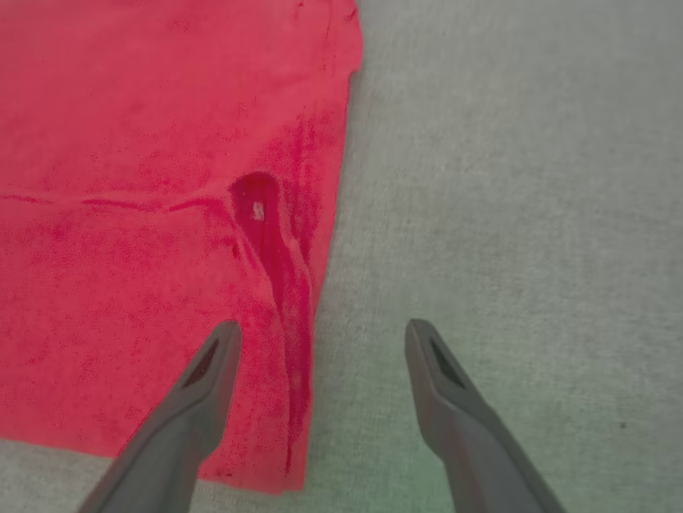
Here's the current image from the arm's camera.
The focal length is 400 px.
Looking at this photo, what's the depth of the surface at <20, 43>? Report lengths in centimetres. 19 centimetres
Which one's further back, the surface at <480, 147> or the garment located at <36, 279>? the surface at <480, 147>
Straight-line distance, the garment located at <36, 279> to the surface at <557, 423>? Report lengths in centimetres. 20 centimetres
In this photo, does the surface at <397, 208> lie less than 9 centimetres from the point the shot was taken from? nope
